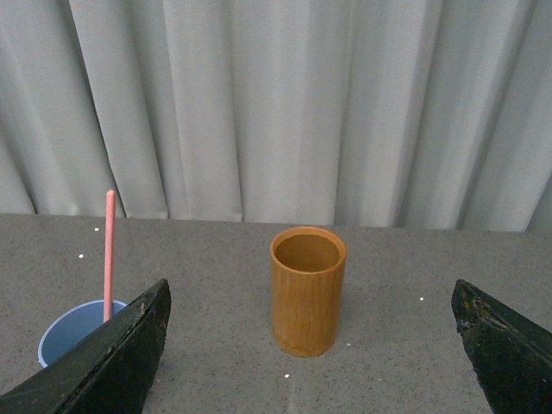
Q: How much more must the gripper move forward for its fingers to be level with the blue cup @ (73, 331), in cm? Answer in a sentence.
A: The blue cup @ (73, 331) lies ahead of the gripper tips, along the gripper axis, by 14.5cm.
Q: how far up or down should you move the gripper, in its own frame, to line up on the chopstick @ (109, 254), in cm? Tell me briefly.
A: It's 9.9cm down in the gripper's frame.
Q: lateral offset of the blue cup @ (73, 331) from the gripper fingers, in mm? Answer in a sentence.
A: To line the gripper up with the blue cup @ (73, 331), it needs to move 201mm left.
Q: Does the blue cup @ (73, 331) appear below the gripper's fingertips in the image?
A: Yep.
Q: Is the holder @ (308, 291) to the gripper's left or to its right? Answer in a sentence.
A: The lateral correction needed for the holder @ (308, 291) is to the right.
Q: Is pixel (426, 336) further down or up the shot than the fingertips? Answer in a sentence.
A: In the shot, pixel (426, 336) appears further down.
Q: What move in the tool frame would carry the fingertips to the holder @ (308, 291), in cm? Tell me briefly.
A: Move 2.3cm right, 17.0cm down and 18.0cm forward.
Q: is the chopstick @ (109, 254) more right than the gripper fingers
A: nope
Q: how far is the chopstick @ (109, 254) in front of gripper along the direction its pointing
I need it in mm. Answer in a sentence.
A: For the fingertips to be even with the chopstick @ (109, 254), the arm must advance 146mm.
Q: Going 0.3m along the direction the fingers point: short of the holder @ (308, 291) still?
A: nope
